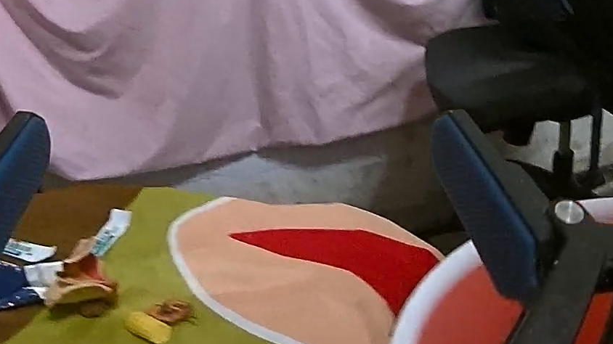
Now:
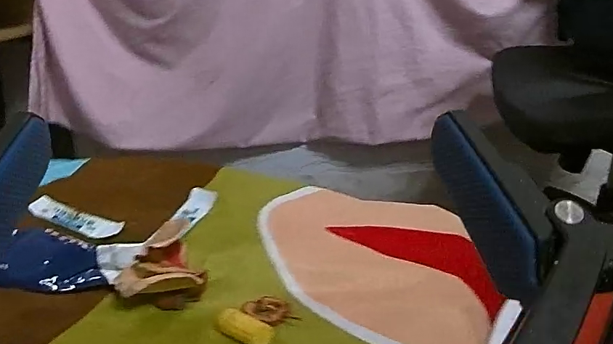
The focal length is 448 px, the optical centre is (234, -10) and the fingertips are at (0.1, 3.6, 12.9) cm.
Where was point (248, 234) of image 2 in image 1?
[159, 246]
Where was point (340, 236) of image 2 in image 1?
[242, 241]
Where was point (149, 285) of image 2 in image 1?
[64, 295]
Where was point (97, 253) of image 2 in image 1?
[26, 273]
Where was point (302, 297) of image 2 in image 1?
[204, 298]
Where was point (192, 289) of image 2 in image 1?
[106, 297]
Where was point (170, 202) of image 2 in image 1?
[97, 224]
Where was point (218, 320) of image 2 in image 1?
[126, 322]
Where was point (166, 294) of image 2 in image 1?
[86, 303]
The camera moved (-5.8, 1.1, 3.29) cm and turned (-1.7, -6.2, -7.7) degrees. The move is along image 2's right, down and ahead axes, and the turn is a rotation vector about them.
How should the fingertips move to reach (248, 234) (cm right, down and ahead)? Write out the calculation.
Same point in image 1: (159, 246)
Lens distortion: too large to triangulate
Estimated depth ≈ 27.1 cm
Right of the camera ≈ 0.9 cm
Down from the camera ≈ 16.6 cm
From the fingertips = (right, down, depth) − fingertips = (0.9, 16.6, 27.1) − (0.1, 3.6, 12.9) = (0.8, 13.0, 14.2) cm
If I closed now, would that point be between the fingertips? no
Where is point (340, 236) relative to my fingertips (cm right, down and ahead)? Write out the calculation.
Same point in image 1: (242, 241)
Lens distortion: too large to triangulate
Estimated depth ≈ 26.3 cm
Right of the camera ≈ 7.2 cm
Down from the camera ≈ 16.7 cm
From the fingertips = (right, down, depth) − fingertips = (7.2, 16.7, 26.3) − (0.1, 3.6, 12.9) = (7.1, 13.1, 13.4) cm
If I closed now, would that point be between the fingertips? no
